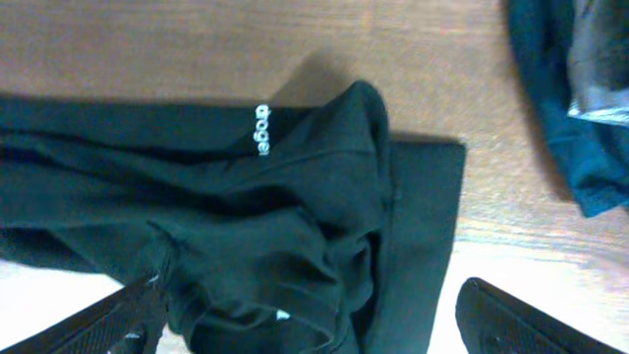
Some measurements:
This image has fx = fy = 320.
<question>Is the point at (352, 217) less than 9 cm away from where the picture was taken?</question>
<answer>No.</answer>
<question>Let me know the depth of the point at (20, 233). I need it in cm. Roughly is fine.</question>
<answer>27 cm.</answer>
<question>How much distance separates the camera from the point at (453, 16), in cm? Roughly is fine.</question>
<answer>26 cm.</answer>
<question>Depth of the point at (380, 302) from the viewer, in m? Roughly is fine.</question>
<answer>0.24 m.</answer>
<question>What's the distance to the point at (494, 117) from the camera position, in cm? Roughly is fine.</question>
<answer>25 cm.</answer>
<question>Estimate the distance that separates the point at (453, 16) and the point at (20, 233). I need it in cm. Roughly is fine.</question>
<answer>41 cm.</answer>
